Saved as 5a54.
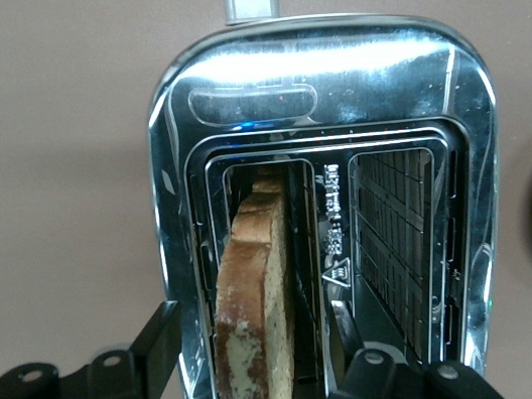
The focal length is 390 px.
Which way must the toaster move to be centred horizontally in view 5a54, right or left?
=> Left.
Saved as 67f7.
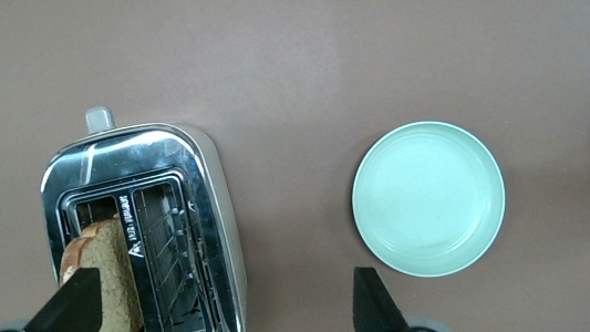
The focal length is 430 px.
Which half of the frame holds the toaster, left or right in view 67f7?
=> Left.
